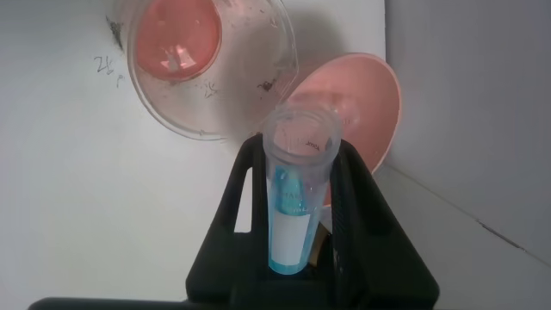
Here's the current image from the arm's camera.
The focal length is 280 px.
the spot at pixel <104, 170> depth from viewpoint = 0.230 m
lens-to-spot at pixel <166, 120> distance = 0.236 m
the spot at pixel <104, 170> to the spot at pixel <37, 296> straight line = 0.144 m
the spot at pixel <208, 182> distance from lens = 0.289 m
